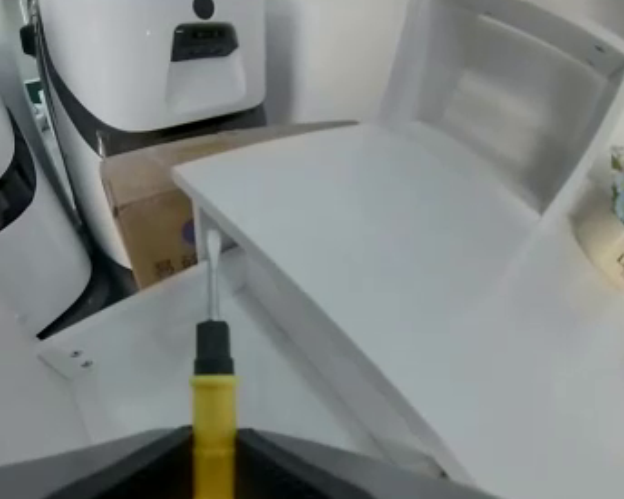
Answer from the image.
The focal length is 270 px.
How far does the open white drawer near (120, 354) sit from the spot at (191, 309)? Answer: 113 mm
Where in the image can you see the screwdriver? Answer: (209, 400)
